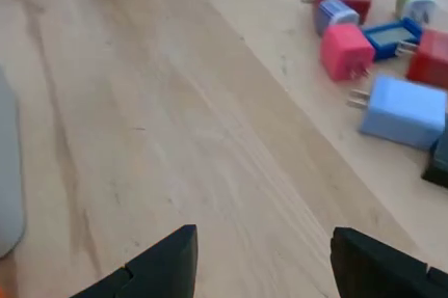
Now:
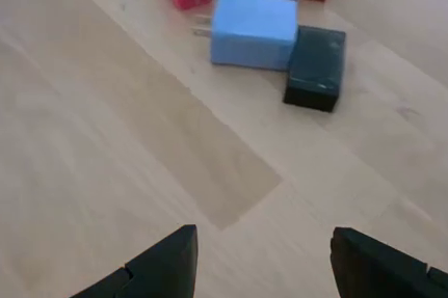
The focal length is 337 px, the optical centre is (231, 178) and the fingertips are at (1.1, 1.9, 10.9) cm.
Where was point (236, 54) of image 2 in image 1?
[386, 129]
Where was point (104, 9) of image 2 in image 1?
[269, 70]
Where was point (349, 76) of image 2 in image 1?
out of view
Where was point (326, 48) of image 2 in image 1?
out of view
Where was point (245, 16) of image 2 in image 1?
[400, 98]
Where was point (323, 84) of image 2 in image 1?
out of view
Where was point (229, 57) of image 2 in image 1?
[378, 130]
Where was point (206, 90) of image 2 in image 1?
[352, 156]
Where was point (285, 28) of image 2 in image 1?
[435, 115]
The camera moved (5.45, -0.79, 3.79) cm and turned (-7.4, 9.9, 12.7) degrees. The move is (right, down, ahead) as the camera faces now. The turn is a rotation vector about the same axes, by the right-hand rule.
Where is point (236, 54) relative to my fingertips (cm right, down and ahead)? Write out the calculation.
Match in image 1: (386, 129)
Lens distortion: small
Corrected for the turn = (386, 129) rotated by (7.4, -9.9, -12.7) degrees = (306, 62)
Disparity in x = 306 - 236 = 70 px
Pixels from centre = 306 - 231 = 75 px
Depth = (focal length · move right - pixels from centre · move ahead) / disparity = (337 · 5.45 - 75 · 3.79) / 70 = (1836.65 - 284.25) / 70 = 1552.4 / 70 = 22.2 cm
Right of the camera = (x - centre x) · depth / focal length = (236 - 231) · 22.2 / 337 = 0.3 cm
Down from the camera = (y - centre y) · depth / focal length = (54 - 178) · 22.2 / 337 = -8.2 cm
From the fingertips = (right, down, depth) - fingertips = (0.3, -8.2, 22.2) - (1.1, 1.9, 10.9) = (-0.8, -10.1, 11.3) cm
Would the fingertips close on that exact spot? no
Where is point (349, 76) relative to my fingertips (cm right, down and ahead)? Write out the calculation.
Match in image 1: out of view, so can't triangulate
Depth ≈ 23.4 cm
Right of the camera = (x - centre x) · depth / focal length = (349 - 231) · 23.4 / 337 = 8.2 cm
Down from the camera = (y - centre y) · depth / focal length = (76 - 178) · 23.4 / 337 = -7.1 cm
From the fingertips = (right, down, depth) - fingertips = (8.2, -7.1, 23.4) - (1.1, 1.9, 10.9) = (7.1, -9.0, 12.5) cm
Would the fingertips close on that exact spot? no
